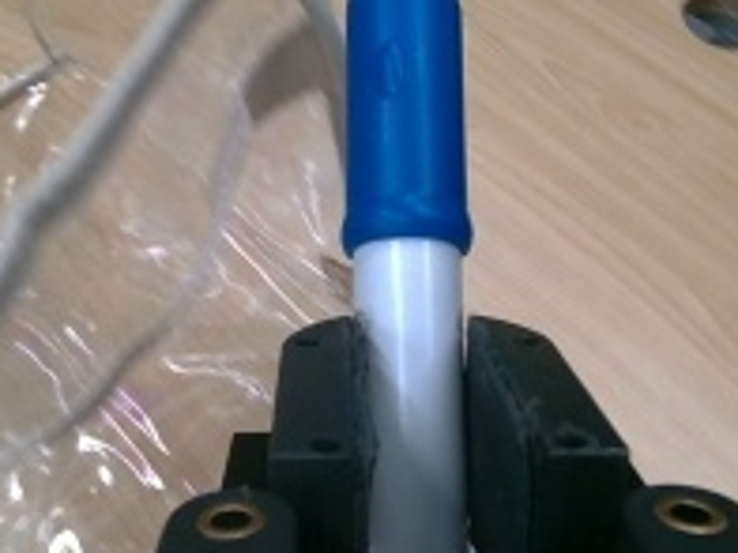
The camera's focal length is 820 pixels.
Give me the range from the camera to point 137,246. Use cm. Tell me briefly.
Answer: Looks like 37.4 centimeters.
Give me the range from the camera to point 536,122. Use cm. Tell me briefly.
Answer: Looks like 42.3 centimeters.
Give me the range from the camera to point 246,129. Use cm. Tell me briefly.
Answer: Looks like 41.1 centimeters.
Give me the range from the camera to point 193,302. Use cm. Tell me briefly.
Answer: Looks like 35.9 centimeters.
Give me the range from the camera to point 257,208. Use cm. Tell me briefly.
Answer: Looks like 38.7 centimeters.
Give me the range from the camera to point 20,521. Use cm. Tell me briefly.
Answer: Looks like 30.6 centimeters.
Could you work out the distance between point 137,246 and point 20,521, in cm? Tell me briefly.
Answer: It's about 13.1 centimeters.
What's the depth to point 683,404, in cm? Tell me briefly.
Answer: Around 34.6 centimeters.
